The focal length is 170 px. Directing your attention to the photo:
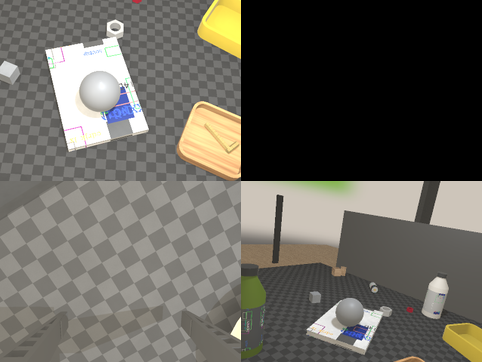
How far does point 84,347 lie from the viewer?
16.8cm

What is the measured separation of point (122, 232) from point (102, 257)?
0.093ft

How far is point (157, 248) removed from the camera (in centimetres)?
15.5

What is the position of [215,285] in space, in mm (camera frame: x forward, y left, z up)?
(165, -93, -14)

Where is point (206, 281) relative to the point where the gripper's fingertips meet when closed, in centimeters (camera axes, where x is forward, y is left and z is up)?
(1.9, -7.9, 3.1)

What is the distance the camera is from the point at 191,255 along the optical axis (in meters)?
0.158

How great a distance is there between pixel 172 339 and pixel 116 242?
11.4cm

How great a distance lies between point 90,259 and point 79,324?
2.55 inches

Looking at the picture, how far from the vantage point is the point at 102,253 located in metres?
0.153

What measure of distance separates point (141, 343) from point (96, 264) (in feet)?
0.301

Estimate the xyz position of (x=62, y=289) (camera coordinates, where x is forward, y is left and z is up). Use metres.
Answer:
(0.157, 0.055, -0.016)

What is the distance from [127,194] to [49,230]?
0.248 feet

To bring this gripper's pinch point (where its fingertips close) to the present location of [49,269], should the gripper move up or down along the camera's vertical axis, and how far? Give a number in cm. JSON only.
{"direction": "up", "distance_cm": 4.2}

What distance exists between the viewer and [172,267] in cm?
15.9

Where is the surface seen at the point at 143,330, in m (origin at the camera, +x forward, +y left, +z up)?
(0.169, -0.023, -0.059)

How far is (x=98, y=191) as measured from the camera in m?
0.144

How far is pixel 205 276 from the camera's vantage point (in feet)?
0.533

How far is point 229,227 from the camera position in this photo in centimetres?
15.5

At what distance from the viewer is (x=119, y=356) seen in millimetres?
172

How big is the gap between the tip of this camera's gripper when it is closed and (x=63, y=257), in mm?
77

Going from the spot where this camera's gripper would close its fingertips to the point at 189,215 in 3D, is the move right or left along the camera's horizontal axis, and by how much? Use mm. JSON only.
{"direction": "right", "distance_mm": 58}

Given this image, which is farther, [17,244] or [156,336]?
[156,336]

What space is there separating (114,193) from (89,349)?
0.150m
